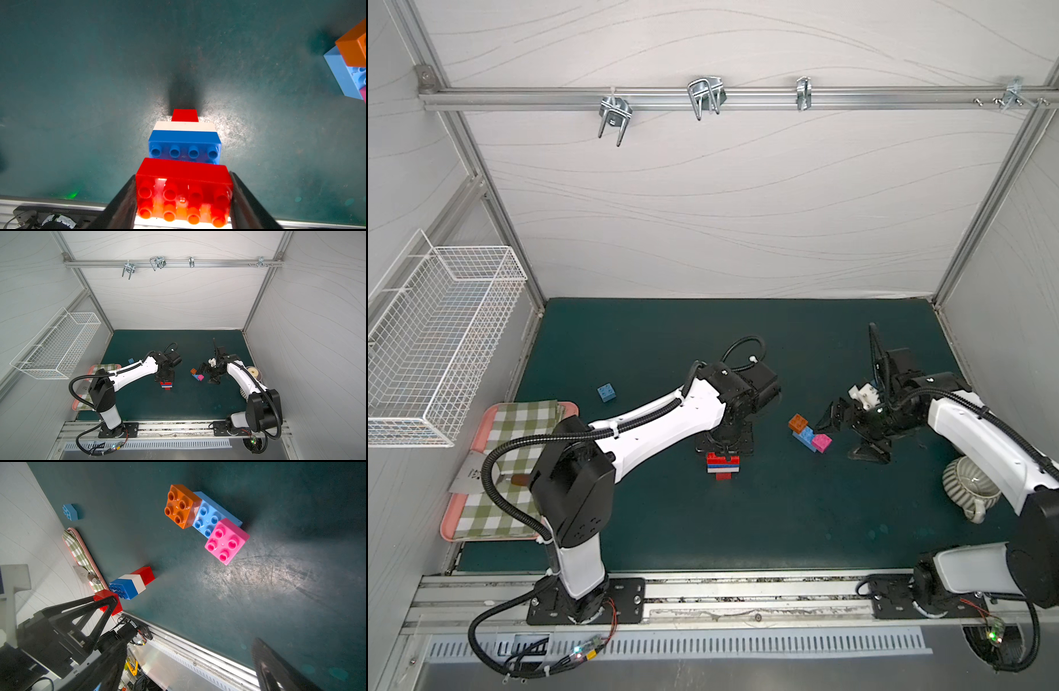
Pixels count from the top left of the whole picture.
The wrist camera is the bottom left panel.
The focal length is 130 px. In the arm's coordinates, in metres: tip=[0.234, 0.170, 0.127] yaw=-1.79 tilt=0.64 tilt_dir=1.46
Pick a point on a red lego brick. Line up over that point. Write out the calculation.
Red lego brick: pixel (116, 607)
Where the gripper would land: (236, 576)
Error right in the picture ≈ -0.174 m
Error up in the picture ≈ -0.080 m
Picture right, in the arm's axes = (cos(yaw), sin(yaw)) = (cos(-1.79), sin(-1.79)) = (-0.217, -0.976)
Picture up, in the arm's axes = (-sin(yaw), cos(yaw)) = (0.976, -0.217)
Move = error right * picture right + error up * picture up = -0.174 * (-0.217, -0.976) + (-0.080) * (0.976, -0.217) = (-0.040, 0.187) m
New position = tip + move = (0.234, 0.170) + (-0.040, 0.187) = (0.194, 0.357) m
Length of the move = sqrt((-0.040)^2 + 0.187^2) = 0.191 m
Lined up before the move (within 0.02 m)? 0.191 >= 0.02, so no
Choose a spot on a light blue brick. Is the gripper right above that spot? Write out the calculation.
Light blue brick: pixel (210, 515)
Where the gripper would land: (236, 576)
Error right in the picture ≈ -0.039 m
Error up in the picture ≈ 0.072 m
Picture right, in the arm's axes = (cos(yaw), sin(yaw)) = (cos(-1.79), sin(-1.79)) = (-0.217, -0.976)
Picture up, in the arm's axes = (-sin(yaw), cos(yaw)) = (0.976, -0.217)
Move = error right * picture right + error up * picture up = -0.039 * (-0.217, -0.976) + 0.072 * (0.976, -0.217) = (0.079, 0.022) m
New position = tip + move = (0.234, 0.170) + (0.079, 0.022) = (0.313, 0.192) m
Length of the move = sqrt(0.079^2 + 0.022^2) = 0.082 m
Lined up (within 0.02 m)? 0.082 >= 0.02, so no
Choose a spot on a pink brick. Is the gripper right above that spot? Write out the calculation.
Pink brick: pixel (227, 541)
Where the gripper would land: (236, 576)
Error right in the picture ≈ -0.008 m
Error up in the picture ≈ 0.054 m
Picture right, in the arm's axes = (cos(yaw), sin(yaw)) = (cos(-1.79), sin(-1.79)) = (-0.217, -0.976)
Picture up, in the arm's axes = (-sin(yaw), cos(yaw)) = (0.976, -0.217)
Move = error right * picture right + error up * picture up = -0.008 * (-0.217, -0.976) + 0.054 * (0.976, -0.217) = (0.054, -0.004) m
New position = tip + move = (0.234, 0.170) + (0.054, -0.004) = (0.288, 0.166) m
Length of the move = sqrt(0.054^2 + (-0.004)^2) = 0.054 m
Lined up (within 0.02 m)? 0.054 >= 0.02, so no
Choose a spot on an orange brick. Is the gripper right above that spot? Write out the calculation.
Orange brick: pixel (179, 505)
Where the gripper would land: (236, 576)
Error right in the picture ≈ -0.063 m
Error up in the picture ≈ 0.082 m
Picture right, in the arm's axes = (cos(yaw), sin(yaw)) = (cos(-1.79), sin(-1.79)) = (-0.217, -0.976)
Picture up, in the arm's axes = (-sin(yaw), cos(yaw)) = (0.976, -0.217)
Move = error right * picture right + error up * picture up = -0.063 * (-0.217, -0.976) + 0.082 * (0.976, -0.217) = (0.094, 0.044) m
New position = tip + move = (0.234, 0.170) + (0.094, 0.044) = (0.328, 0.214) m
Length of the move = sqrt(0.094^2 + 0.044^2) = 0.104 m
Lined up (within 0.02 m)? 0.104 >= 0.02, so no
